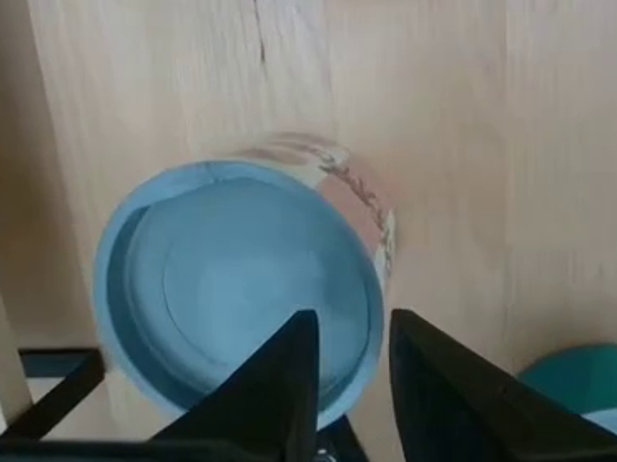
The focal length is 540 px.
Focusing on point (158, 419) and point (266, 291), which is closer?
point (266, 291)

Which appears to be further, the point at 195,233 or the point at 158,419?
the point at 158,419

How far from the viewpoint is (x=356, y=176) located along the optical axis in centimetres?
13.7

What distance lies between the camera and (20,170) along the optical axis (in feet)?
0.60

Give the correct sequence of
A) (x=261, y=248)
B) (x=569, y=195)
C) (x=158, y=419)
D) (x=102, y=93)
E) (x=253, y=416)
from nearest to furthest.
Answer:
(x=253, y=416)
(x=261, y=248)
(x=569, y=195)
(x=102, y=93)
(x=158, y=419)

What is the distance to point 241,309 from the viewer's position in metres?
0.12

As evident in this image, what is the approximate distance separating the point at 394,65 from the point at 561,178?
0.06 meters

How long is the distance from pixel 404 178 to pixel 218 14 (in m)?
0.07

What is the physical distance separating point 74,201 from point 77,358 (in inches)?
2.30

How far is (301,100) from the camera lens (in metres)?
0.16

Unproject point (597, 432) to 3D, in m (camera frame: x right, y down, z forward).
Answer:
(0.033, 0.023, 0.061)

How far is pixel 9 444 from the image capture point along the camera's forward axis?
0.04 meters

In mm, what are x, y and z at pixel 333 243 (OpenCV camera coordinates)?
(5, 3, 110)

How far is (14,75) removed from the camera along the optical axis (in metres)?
0.17

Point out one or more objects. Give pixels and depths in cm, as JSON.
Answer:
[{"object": "blue-topped can", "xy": [235, 278], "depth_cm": 11.7}]

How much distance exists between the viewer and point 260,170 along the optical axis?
101mm

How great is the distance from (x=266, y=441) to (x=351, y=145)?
4.35 inches

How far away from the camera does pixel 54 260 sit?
0.618 ft
